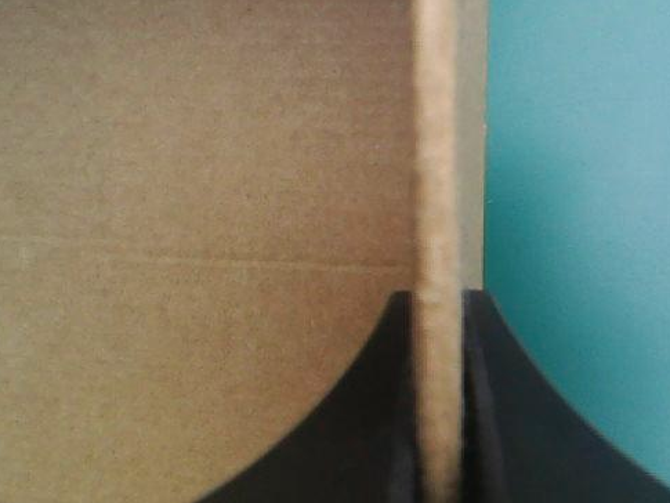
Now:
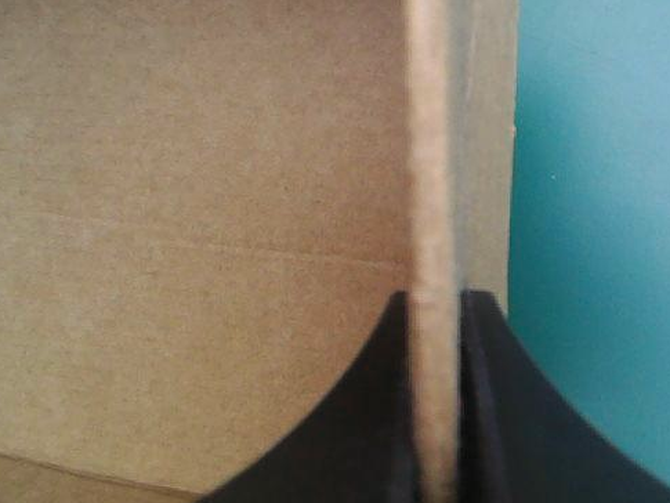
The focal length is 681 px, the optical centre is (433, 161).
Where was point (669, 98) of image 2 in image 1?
[583, 143]
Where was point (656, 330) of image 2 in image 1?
[561, 335]
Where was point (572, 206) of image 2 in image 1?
[499, 227]
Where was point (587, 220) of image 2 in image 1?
[511, 239]
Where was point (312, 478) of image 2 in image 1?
on the gripper
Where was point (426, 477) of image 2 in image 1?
moved
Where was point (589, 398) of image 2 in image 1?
hidden
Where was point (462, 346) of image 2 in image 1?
on the gripper
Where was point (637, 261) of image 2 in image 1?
[549, 276]
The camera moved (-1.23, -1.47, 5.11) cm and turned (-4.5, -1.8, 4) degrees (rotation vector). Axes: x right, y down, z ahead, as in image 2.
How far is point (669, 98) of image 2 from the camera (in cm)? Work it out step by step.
Same point in image 1: (583, 143)
Lens distortion: small
Without the rotation = (583, 143) rotated by (4.5, 1.8, -4) degrees = (603, 78)
Disparity in x = 603 − 669 = -66 px
Pixels from centre = 603 − 433 = 170 px
Depth = (focal length × move right − pixels from centre × move ahead) ÷ disparity = (681 × (-1.23) − 170 × 5.11) ÷ (-66) = (-837.63 − 868.7) ÷ (-66) = -1706.33 ÷ (-66) = 25.9 cm
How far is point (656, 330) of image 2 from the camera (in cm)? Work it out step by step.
Same point in image 1: (561, 335)
Lens distortion: small
Without the rotation = (561, 335) rotated by (4.5, 1.8, -4) degrees = (591, 270)
Disparity in x = 591 − 656 = -65 px
Pixels from centre = 591 − 433 = 158 px
Depth = (focal length × move right − pixels from centre × move ahead) ÷ disparity = (681 × (-1.23) − 158 × 5.11) ÷ (-65) = (-837.63 − 807.38) ÷ (-65) = -1645.01 ÷ (-65) = 25.3 cm
